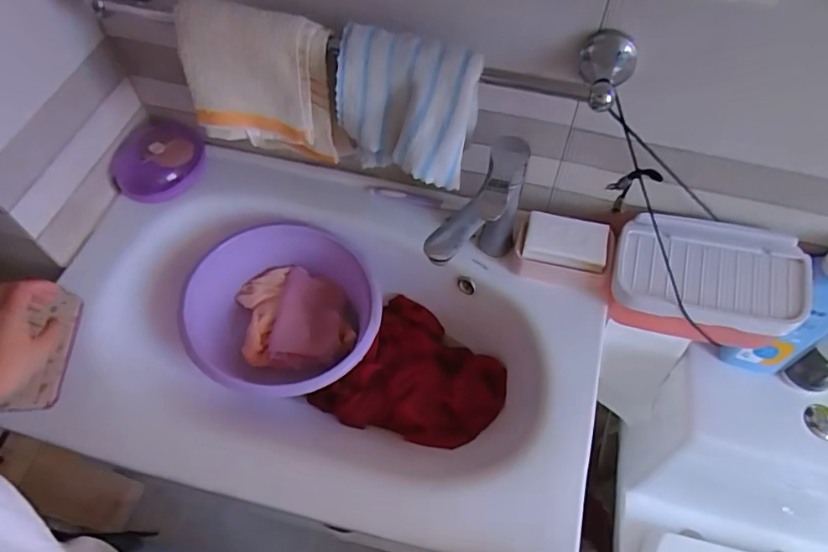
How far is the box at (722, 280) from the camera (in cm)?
69.3
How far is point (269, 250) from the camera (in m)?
0.680
